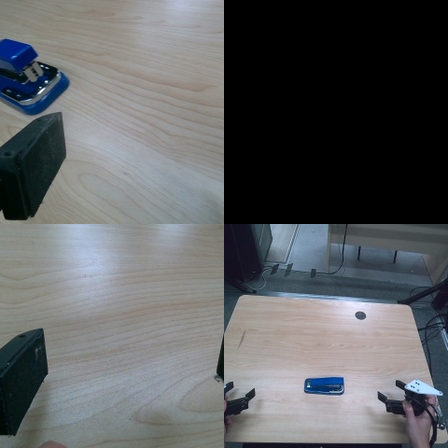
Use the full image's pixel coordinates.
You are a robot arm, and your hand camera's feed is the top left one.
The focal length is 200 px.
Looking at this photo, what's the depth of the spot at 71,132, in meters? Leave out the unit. 0.185
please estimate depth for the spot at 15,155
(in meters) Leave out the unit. 0.066
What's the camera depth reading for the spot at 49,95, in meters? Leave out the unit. 0.211
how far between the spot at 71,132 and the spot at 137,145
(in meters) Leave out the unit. 0.062
